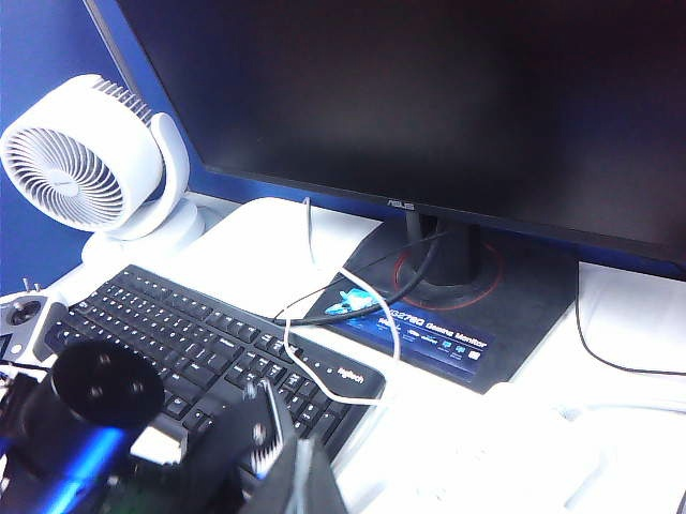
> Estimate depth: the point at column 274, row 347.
51.6 centimetres
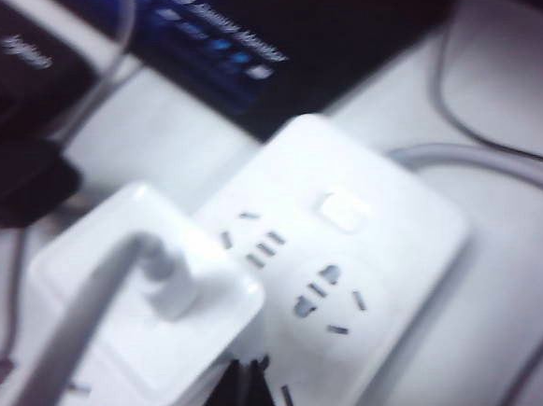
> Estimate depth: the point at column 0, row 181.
16.7 centimetres
